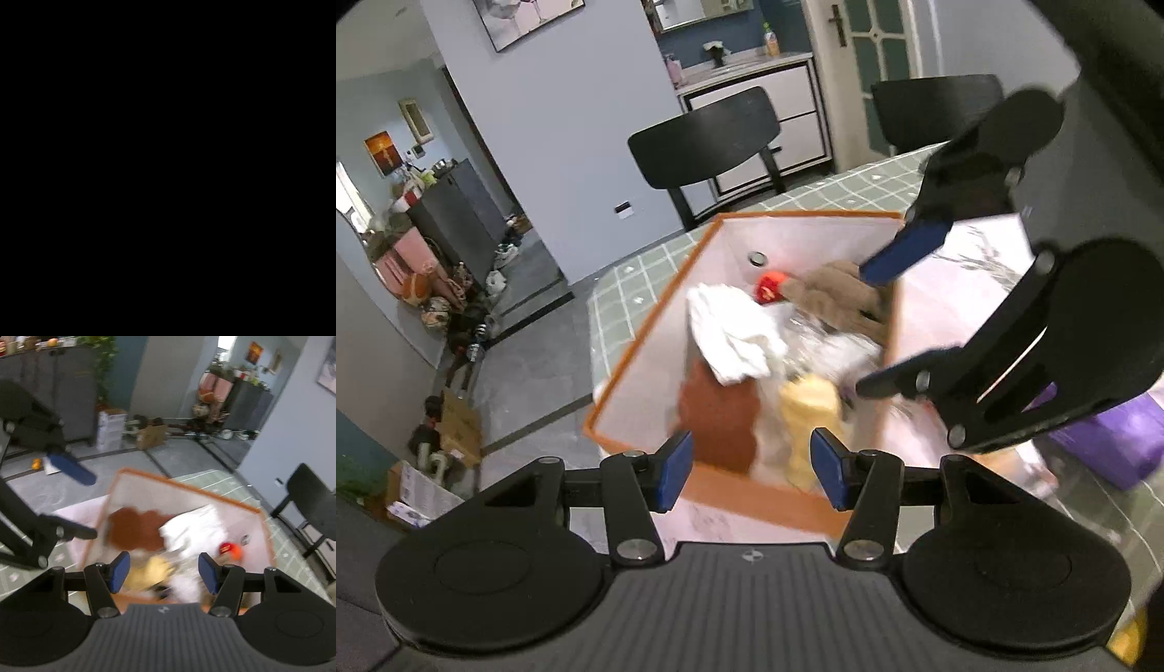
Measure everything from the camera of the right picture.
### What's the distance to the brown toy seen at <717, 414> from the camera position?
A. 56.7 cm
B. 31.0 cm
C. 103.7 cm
B.

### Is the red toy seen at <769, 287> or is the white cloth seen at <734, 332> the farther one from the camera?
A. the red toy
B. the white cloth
A.

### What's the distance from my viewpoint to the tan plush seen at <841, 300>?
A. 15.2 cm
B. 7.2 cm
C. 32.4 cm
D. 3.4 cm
C.

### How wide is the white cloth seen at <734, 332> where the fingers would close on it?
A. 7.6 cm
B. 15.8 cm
A.

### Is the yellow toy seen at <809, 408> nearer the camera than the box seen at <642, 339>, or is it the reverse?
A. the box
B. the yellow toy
B.

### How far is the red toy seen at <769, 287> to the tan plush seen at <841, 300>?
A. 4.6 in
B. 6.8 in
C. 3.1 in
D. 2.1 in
A.

